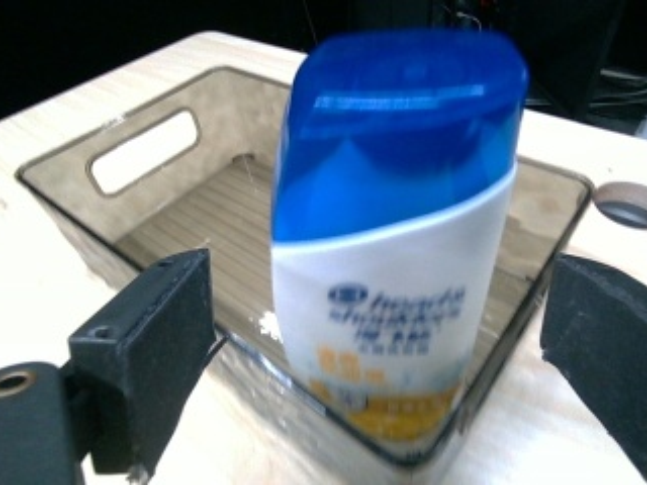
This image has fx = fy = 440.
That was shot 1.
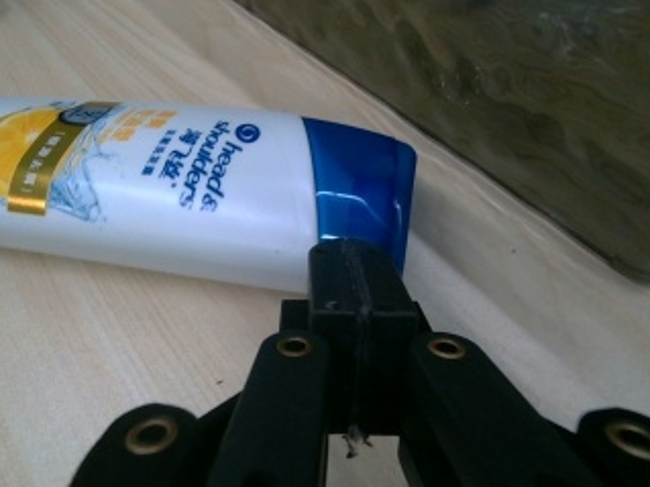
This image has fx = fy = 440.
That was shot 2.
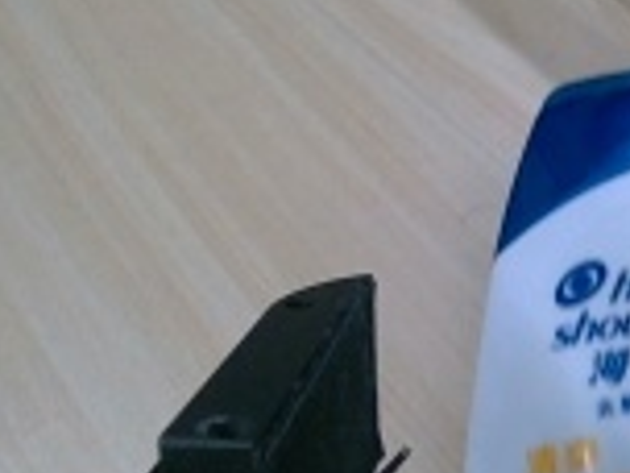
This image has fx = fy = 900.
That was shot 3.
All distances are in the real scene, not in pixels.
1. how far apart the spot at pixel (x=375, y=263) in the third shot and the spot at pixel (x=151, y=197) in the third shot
2.3 inches.
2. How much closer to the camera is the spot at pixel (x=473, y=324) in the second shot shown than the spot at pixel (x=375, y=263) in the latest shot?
3.0 inches.
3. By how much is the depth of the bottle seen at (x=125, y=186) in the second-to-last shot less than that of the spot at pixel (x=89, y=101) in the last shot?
5.2 inches.
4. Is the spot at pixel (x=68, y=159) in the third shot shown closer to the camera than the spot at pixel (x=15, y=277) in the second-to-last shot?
No.
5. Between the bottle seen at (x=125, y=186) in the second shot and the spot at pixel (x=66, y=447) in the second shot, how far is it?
2.9 inches.
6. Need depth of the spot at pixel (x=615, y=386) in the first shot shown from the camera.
2.9 inches.
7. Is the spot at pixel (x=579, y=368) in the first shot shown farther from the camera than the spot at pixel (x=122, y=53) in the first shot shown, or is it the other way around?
The spot at pixel (x=122, y=53) in the first shot shown.
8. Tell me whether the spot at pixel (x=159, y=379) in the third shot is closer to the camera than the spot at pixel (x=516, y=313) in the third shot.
No.
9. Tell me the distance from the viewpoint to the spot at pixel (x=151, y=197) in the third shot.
9.0 inches.
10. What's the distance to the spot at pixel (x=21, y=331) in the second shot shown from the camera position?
5.4 inches.
